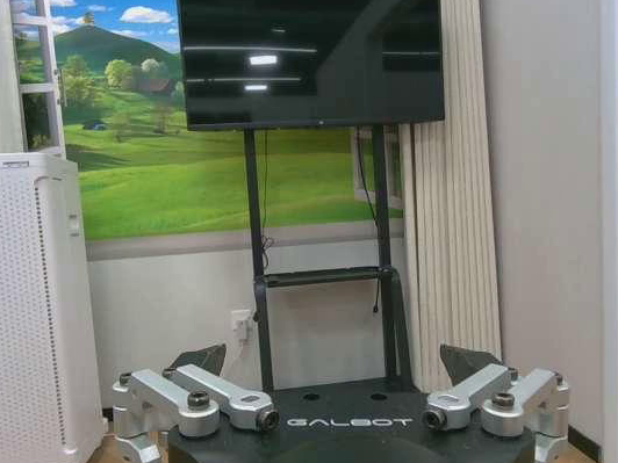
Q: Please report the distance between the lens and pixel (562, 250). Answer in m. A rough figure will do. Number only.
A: 1.5
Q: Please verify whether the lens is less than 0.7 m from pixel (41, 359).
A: No.
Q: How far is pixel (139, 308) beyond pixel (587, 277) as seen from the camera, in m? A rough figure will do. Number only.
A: 0.5
